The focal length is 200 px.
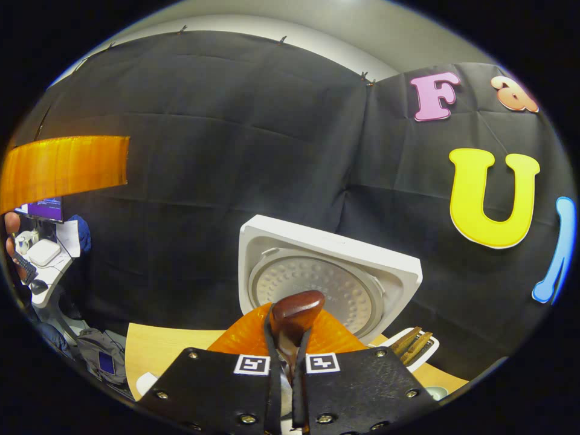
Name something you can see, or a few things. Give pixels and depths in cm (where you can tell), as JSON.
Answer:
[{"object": "wooden spoon", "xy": [295, 311], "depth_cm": 9.1}, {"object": "chopstick holder", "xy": [416, 344], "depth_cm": 22.5}, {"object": "cluttered desk", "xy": [45, 260]}]

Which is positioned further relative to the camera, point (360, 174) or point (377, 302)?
point (360, 174)

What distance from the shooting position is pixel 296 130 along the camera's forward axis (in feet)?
2.75

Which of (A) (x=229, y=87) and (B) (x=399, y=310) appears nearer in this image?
(B) (x=399, y=310)

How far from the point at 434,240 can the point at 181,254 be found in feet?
3.11

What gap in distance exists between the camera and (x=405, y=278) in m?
0.16

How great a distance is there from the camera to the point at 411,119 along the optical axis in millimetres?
541

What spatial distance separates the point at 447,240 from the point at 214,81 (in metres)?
1.10

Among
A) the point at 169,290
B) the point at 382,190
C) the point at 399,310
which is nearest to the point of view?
the point at 399,310

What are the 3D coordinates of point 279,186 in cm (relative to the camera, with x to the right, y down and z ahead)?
(-4.8, -15.9, 87.8)

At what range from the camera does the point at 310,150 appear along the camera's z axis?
2.942 feet

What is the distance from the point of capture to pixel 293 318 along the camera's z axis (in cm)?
8.9

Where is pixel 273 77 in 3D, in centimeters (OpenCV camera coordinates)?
(-7.5, -78.4, 71.1)

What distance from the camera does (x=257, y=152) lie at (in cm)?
79.0

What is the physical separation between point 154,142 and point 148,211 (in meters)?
0.32

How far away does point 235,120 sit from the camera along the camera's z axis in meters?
0.71

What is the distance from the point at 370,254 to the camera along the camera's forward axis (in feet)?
0.60

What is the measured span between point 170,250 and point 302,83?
112.1cm
